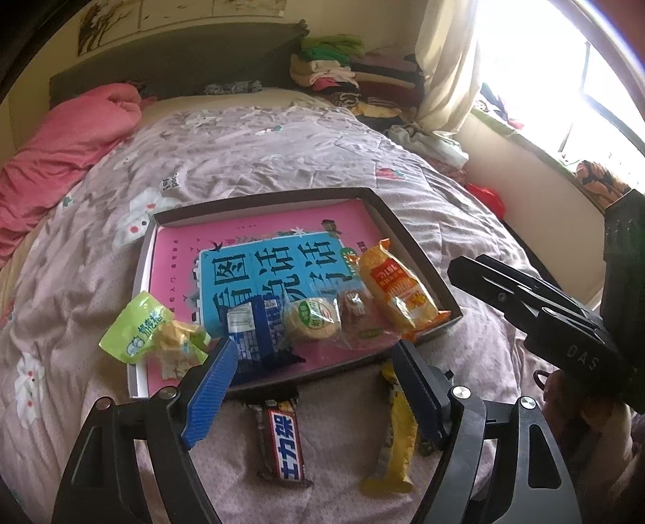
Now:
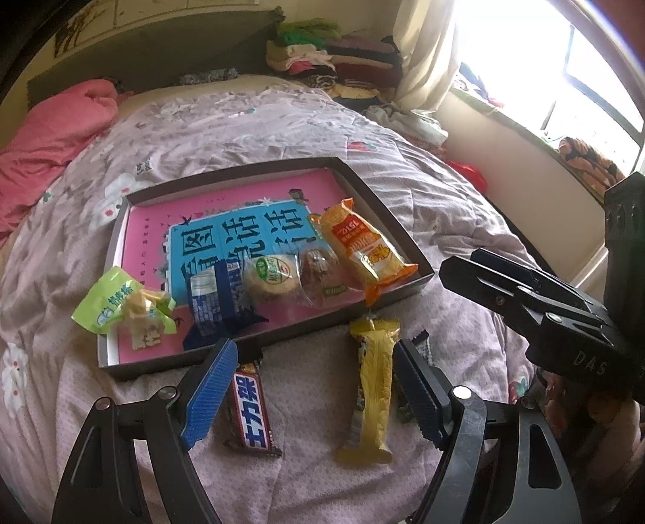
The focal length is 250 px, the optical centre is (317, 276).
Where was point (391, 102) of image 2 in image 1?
[413, 123]
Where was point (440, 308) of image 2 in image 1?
[464, 348]
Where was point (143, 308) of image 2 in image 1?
[177, 341]
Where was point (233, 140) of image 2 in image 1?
[262, 159]
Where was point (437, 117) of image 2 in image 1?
[458, 138]
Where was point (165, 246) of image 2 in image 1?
[196, 272]
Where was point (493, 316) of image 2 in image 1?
[511, 353]
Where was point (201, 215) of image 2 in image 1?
[232, 242]
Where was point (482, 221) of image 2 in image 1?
[505, 256]
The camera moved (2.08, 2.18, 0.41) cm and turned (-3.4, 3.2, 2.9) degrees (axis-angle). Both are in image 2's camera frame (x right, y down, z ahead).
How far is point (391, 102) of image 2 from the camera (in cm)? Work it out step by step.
Same point in image 1: (413, 123)
Lens distortion: too large to triangulate
Depth ~ 130.0 cm
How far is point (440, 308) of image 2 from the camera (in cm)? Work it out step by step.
Same point in image 1: (464, 348)
Lens distortion: too large to triangulate
Depth ~ 22.7 cm
